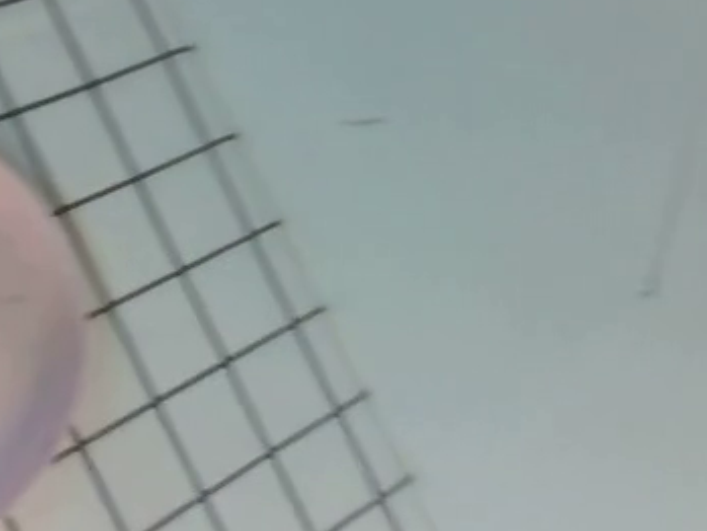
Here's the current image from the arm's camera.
the point at [343, 59] observed depth: 509 mm
farther object (the point at [501, 410] | the point at [351, 408]): The point at [351, 408]
range to the point at [319, 300]: 596 mm
Euclidean distance the point at [402, 234] to the point at [319, 300]: 87 mm
